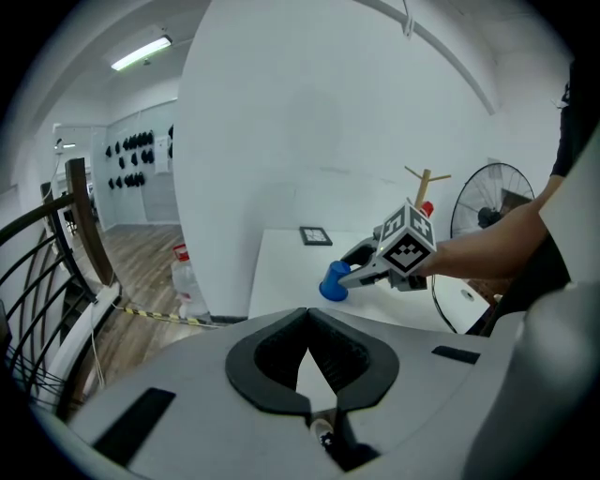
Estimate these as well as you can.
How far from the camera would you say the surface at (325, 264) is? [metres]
0.439 metres
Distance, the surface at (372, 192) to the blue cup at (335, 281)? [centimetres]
53.5 centimetres
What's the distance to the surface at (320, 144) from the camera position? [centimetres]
50.9 centimetres
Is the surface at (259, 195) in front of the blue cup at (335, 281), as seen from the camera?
no
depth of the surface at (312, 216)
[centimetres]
64.3 centimetres
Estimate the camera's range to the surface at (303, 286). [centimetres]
34.7 centimetres
